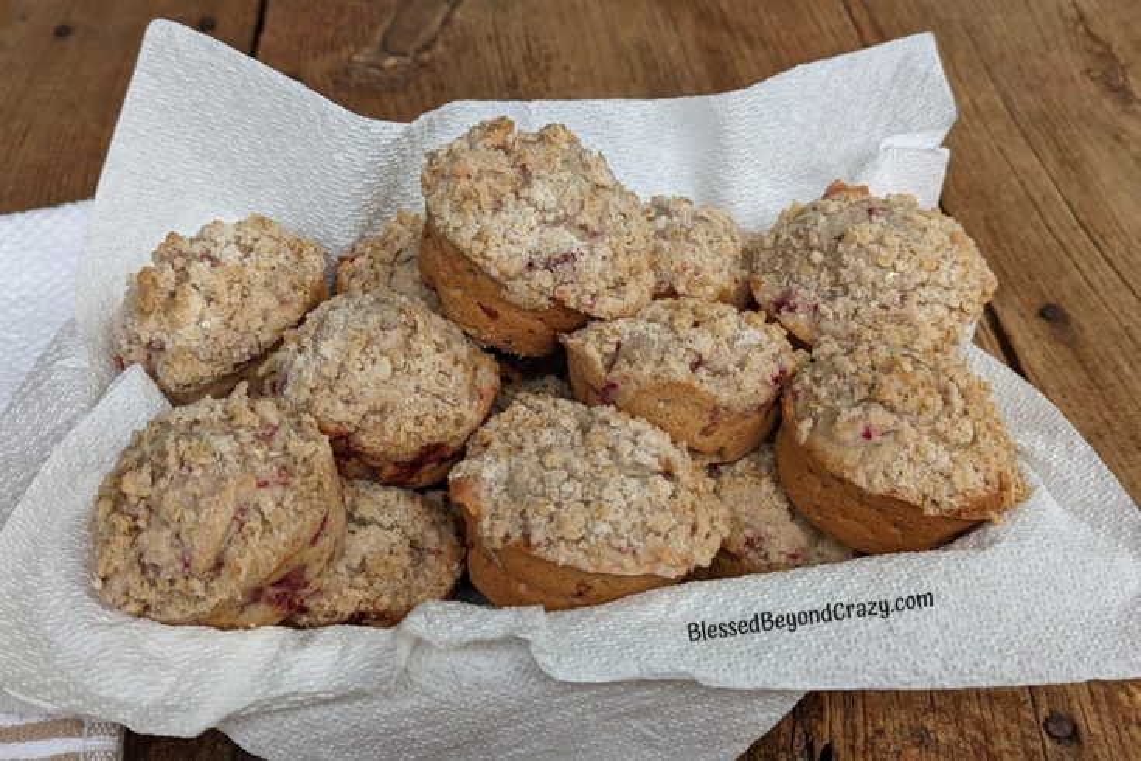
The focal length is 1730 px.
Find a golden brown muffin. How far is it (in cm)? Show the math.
Location: (579, 507)
Edges: (449, 491), (725, 522)
Size in the image = sqrt((725 - 449)^2 + (522 - 491)^2) = 278 px
True size: about 7.3 cm
Depth = focal length * true size / size in the image = 1730 * 7.3 / 278 = 45.4 cm
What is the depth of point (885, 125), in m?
0.60
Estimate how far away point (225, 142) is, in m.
0.58
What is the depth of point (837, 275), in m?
0.50
